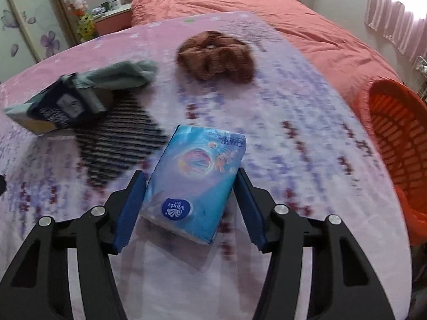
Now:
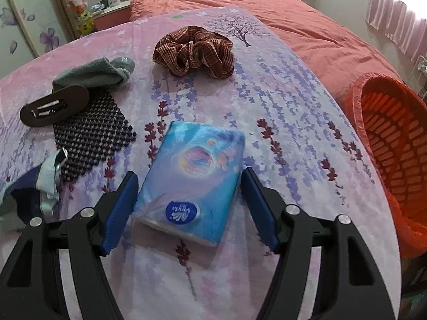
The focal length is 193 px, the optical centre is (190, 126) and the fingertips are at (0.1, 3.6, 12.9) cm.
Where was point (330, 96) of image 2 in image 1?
[341, 99]
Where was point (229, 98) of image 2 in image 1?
[255, 102]
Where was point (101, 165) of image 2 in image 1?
[132, 168]
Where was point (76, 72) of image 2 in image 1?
[99, 74]
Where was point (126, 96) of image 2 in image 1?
[152, 100]
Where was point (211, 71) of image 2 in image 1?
[235, 76]
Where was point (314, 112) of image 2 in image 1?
[330, 114]
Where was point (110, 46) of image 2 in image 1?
[126, 49]
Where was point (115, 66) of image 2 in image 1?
[139, 69]
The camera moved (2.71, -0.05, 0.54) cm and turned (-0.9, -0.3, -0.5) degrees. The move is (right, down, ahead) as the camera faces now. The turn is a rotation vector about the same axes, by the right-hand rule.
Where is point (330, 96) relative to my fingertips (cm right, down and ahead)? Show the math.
In image 1: (341, 99)
Lens distortion: too large to triangulate
Depth by eye ≈ 15.8 cm
Right of the camera ≈ 14.3 cm
Down from the camera ≈ -3.1 cm
From the fingertips = (right, down, depth) − fingertips = (14.3, -3.1, 15.8) − (0.1, 3.6, 12.9) = (14.2, -6.7, 2.9) cm
Would the fingertips close on that exact spot? no
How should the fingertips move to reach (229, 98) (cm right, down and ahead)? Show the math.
In image 1: (255, 102)
Lens distortion: too large to triangulate
Depth by eye ≈ 16.8 cm
Right of the camera = (x − centre x) × depth / focal length = (229 − 190) × 16.8 / 193 = 3.4 cm
Down from the camera = (y − centre y) × depth / focal length = (98 − 126) × 16.8 / 193 = -2.4 cm
From the fingertips = (right, down, depth) − fingertips = (3.4, -2.4, 16.8) − (0.1, 3.6, 12.9) = (3.3, -6.0, 3.9) cm
Would the fingertips close on that exact spot? no
